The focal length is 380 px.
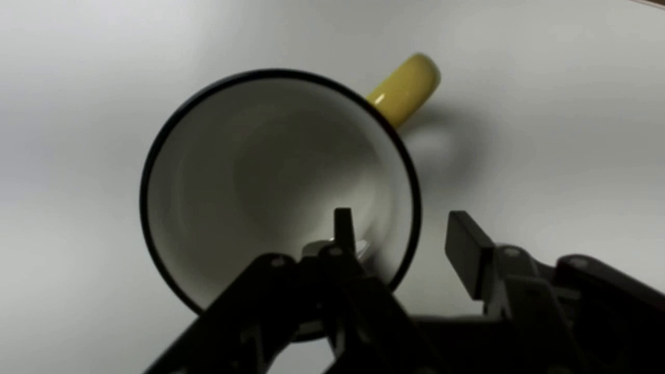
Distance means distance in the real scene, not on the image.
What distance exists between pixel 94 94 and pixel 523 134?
0.251 m

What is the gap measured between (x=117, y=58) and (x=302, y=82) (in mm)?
138

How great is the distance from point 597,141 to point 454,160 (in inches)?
3.24

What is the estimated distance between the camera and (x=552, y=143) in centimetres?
22.1

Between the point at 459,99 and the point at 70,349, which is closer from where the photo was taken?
the point at 459,99

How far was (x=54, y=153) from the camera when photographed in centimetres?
22.9

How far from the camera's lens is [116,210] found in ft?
0.769

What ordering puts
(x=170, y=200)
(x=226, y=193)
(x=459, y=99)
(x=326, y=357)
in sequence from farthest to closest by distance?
(x=326, y=357), (x=459, y=99), (x=226, y=193), (x=170, y=200)

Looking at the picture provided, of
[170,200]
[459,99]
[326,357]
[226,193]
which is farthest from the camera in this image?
[326,357]

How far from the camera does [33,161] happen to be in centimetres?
23.0

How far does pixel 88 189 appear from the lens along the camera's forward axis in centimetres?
23.2

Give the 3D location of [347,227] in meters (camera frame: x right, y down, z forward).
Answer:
(0.005, 0.015, 0.148)

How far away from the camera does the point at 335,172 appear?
21.1cm

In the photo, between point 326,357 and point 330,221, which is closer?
point 330,221

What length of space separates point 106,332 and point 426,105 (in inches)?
9.77

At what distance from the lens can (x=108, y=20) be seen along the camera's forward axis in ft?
0.706

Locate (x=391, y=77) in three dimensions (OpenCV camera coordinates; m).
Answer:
(0.025, -0.049, 0.168)

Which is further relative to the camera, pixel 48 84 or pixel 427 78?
pixel 48 84

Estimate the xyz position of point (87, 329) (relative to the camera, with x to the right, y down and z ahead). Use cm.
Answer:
(-16.1, 9.2, 24.9)

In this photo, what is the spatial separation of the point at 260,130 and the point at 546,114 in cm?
16.1

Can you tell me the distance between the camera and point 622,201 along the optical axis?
22.6 cm

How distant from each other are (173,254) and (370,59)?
0.476 feet

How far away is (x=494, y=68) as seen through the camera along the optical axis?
21.4 cm
